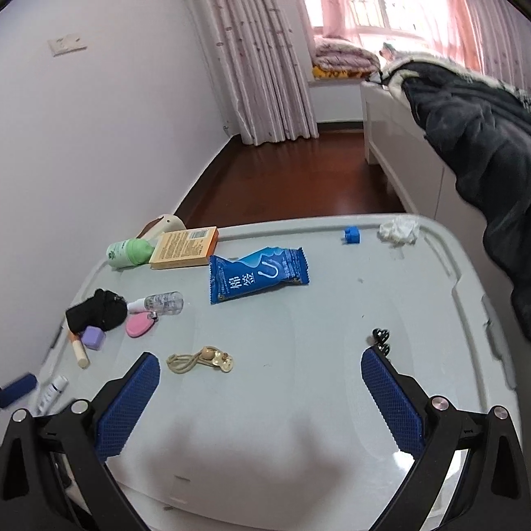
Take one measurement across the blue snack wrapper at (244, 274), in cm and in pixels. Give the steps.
Real size ~ 12.1 cm
Edges: (209, 280), (307, 265)
Size in pixels = sqrt((307 - 209)**2 + (280 - 265)**2) = 99 px
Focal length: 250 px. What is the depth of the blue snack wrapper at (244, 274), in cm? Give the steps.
Distance = focal length * real size / size in pixels = 250 * 12.1 / 99 = 30.6 cm
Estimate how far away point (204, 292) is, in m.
0.325
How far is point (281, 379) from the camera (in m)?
0.230
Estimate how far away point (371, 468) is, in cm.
15.1
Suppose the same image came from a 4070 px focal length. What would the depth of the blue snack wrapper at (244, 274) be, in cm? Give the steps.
Distance = focal length * real size / size in pixels = 4070 * 12.1 / 99 = 497.4 cm
